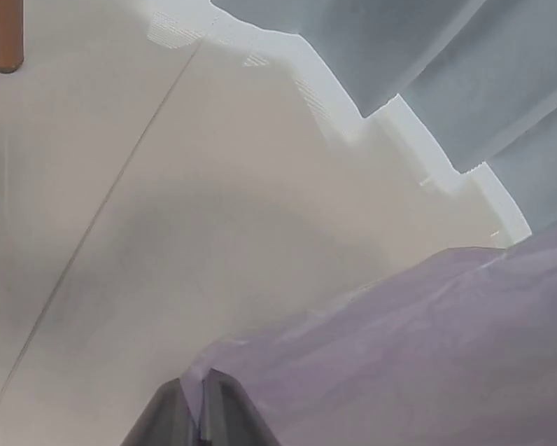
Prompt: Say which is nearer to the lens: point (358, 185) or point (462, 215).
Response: Point (358, 185)

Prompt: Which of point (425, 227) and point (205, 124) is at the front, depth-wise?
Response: Point (205, 124)

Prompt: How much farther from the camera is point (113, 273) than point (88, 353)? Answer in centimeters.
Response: About 3 centimetres

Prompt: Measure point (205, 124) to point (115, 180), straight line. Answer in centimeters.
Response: About 10 centimetres

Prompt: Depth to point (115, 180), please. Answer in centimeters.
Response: About 23 centimetres

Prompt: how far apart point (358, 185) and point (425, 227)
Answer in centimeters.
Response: About 11 centimetres

